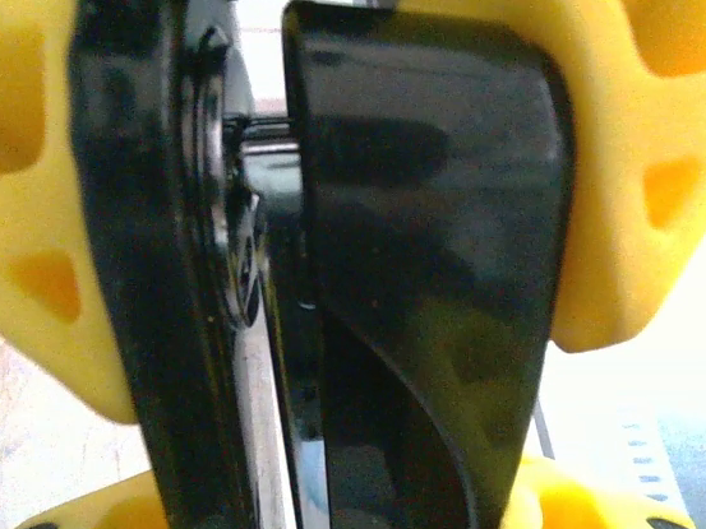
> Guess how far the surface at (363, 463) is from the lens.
about 5.5 cm
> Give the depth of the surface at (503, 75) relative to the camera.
about 3.9 cm
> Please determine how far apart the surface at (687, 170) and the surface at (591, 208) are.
about 0.9 cm
